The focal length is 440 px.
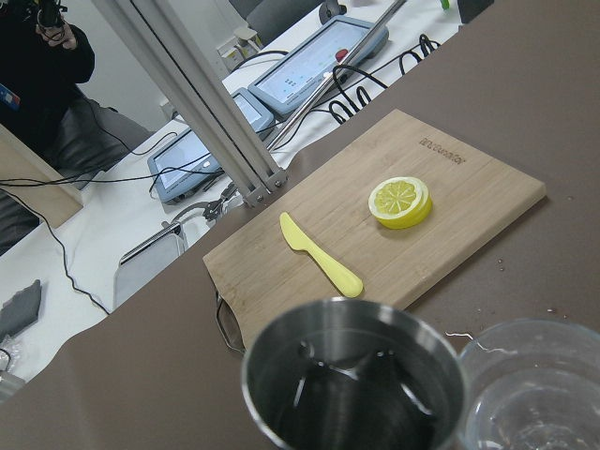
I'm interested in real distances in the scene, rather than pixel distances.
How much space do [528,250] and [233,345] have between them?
1.021 ft

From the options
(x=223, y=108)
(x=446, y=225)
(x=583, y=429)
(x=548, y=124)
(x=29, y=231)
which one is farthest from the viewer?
(x=29, y=231)

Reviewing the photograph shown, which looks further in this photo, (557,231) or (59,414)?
(59,414)

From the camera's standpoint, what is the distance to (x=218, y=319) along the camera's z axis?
0.51 m

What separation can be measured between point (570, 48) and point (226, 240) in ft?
1.60

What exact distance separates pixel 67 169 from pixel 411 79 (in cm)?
109.5

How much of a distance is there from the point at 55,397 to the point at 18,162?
67.8 cm

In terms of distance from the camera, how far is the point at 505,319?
1.202 ft

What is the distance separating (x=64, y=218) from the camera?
111.3 centimetres

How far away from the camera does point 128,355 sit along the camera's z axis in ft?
1.78

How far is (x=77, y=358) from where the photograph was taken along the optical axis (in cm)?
58.0

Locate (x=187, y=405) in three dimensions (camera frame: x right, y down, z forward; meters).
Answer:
(-0.119, 0.187, 0.459)

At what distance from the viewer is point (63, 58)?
1262 millimetres

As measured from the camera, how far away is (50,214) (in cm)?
109.0

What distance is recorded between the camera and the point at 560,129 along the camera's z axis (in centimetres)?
45.8

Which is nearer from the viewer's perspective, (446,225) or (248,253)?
(446,225)

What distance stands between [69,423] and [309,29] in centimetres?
103.6

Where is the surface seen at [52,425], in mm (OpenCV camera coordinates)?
(-304, 242, 531)

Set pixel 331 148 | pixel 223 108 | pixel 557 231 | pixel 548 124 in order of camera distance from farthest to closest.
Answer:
pixel 331 148 > pixel 223 108 > pixel 548 124 > pixel 557 231

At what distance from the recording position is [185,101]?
0.50 meters

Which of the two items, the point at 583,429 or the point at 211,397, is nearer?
the point at 583,429

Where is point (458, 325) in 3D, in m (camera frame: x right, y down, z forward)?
(0.138, 0.086, 0.381)

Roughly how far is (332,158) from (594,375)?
451 mm
